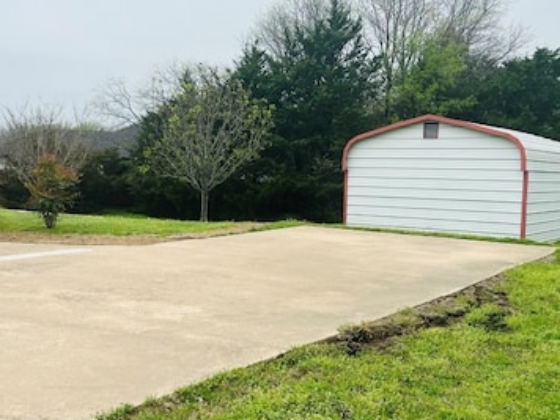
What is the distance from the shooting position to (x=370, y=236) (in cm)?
1118

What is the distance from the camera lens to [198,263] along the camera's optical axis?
7349mm

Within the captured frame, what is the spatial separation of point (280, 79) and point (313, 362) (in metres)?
20.8

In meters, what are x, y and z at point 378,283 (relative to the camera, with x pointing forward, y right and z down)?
(6.39, 0.98, 0.74)

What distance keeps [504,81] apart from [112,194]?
1709 cm

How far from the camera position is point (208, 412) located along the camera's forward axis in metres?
3.00

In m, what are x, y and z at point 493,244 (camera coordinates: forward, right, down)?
(10.45, 3.47, 0.57)

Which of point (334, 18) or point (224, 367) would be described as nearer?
point (224, 367)

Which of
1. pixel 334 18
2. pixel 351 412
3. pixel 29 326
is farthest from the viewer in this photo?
pixel 334 18

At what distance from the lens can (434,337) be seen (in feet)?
14.7

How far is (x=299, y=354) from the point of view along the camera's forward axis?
3.90m

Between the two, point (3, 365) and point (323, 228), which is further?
point (323, 228)

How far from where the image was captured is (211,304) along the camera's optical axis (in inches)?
206

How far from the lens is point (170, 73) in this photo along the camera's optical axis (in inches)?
1021

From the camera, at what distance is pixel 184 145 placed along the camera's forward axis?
2048cm

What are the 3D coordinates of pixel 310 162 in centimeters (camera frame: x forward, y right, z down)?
(2399, 115, -176)

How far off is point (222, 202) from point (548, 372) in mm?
20802

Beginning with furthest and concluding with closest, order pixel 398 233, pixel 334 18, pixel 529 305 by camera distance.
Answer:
pixel 334 18, pixel 398 233, pixel 529 305

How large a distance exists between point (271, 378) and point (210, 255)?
4.62m

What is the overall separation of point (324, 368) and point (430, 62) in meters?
25.2

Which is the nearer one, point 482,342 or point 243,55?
point 482,342

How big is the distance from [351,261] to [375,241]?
259cm

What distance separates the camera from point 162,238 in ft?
32.3
